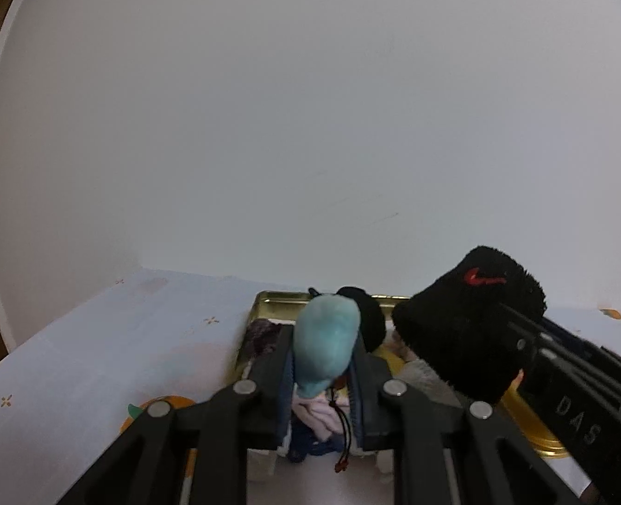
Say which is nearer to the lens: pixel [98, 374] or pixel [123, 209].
Pixel [98, 374]

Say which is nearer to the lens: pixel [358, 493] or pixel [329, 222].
Pixel [358, 493]

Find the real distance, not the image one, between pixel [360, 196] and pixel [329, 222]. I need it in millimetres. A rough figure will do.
57mm

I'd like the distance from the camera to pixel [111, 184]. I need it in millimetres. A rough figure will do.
420mm

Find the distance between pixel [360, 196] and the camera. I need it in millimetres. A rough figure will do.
392mm

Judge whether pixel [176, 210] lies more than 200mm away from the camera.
Yes

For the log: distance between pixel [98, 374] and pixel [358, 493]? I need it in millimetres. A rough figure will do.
246mm

